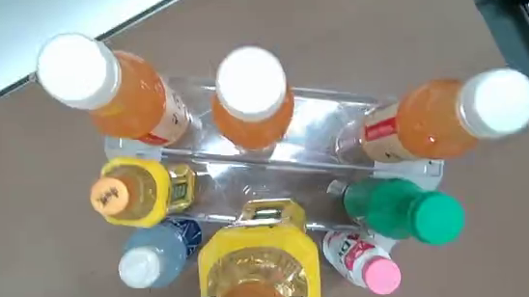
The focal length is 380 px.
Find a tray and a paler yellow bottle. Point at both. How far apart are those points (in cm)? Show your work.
Tray: pixel (318, 153), depth: about 40.3 cm
Paler yellow bottle: pixel (260, 261), depth: about 16.5 cm
Offset in the image plane: about 8.4 cm
Depth offset = 40.3 - 16.5 = 23.8 cm
Total distance = sqrt(offset in the image plane^2 + depth offset^2) = sqrt(8.4^2 + 23.8^2) = 25.2 cm
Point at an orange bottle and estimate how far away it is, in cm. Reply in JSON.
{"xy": [442, 118], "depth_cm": 26.1}
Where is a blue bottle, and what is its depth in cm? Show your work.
Pixel: (156, 252)
Edges: (133, 234), (182, 268)
Span in the image = sqrt((182 - 133)^2 + (268 - 234)^2) = 60 px
Physical span: about 6.4 cm
Depth = focal length * physical span / span in the image = 380 * 6.4 / 60 = 40.5 cm
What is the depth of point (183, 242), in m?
0.432
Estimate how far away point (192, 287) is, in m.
0.589
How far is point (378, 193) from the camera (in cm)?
38.3
